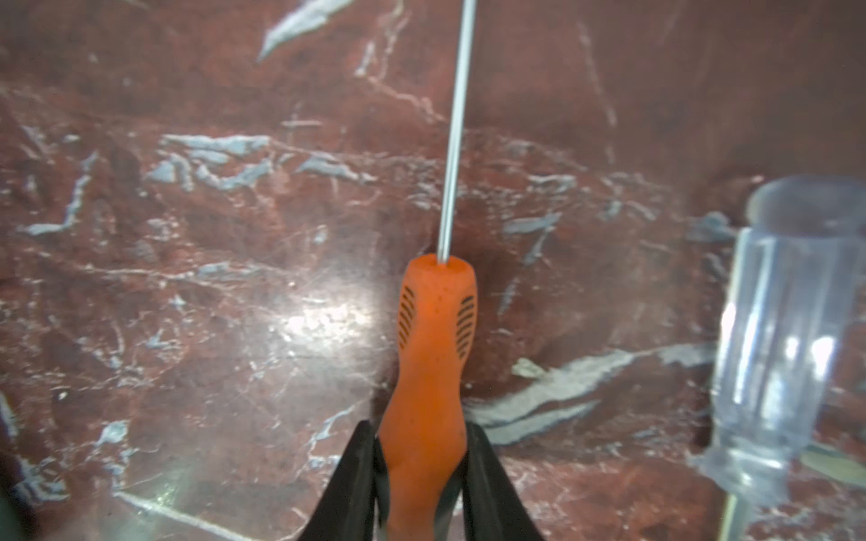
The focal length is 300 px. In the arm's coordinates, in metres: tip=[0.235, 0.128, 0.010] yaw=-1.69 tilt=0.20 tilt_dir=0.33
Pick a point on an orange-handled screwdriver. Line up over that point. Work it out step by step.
Orange-handled screwdriver: at (422, 429)
Spot straight below the gripper: (427, 439)
Error right in the picture ~ -0.001 m
Error up in the picture ~ 0.021 m
Picture right, in the arm's axes = (cos(yaw), sin(yaw)) = (cos(-1.69), sin(-1.69)) = (-0.119, -0.993)
Picture up, in the arm's axes = (-sin(yaw), cos(yaw)) = (0.993, -0.119)
Move = error right * picture right + error up * picture up = -0.001 * (-0.119, -0.993) + 0.021 * (0.993, -0.119) = (0.021, -0.002) m
Target = tip + move = (0.235, 0.128) + (0.021, -0.002) = (0.256, 0.126) m
Length of the move = sqrt(0.021**2 + (-0.002)**2) = 0.021 m
Lined up before the move (within 0.02 m)? 0.021 >= 0.02, so no
